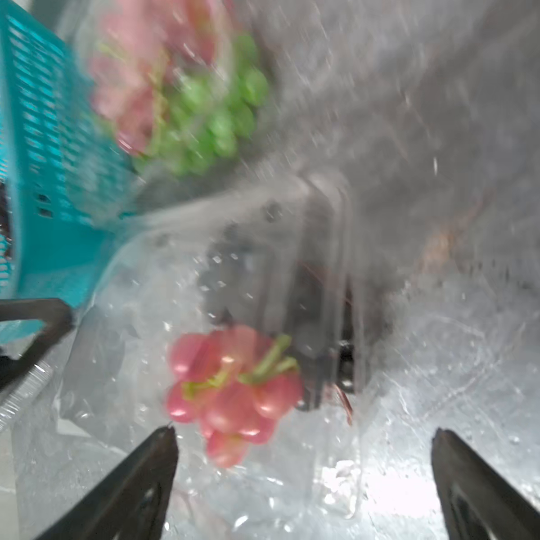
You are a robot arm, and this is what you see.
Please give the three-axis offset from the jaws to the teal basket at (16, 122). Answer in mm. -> 207mm left; 80mm up; 170mm forward
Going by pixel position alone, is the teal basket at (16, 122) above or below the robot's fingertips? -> above
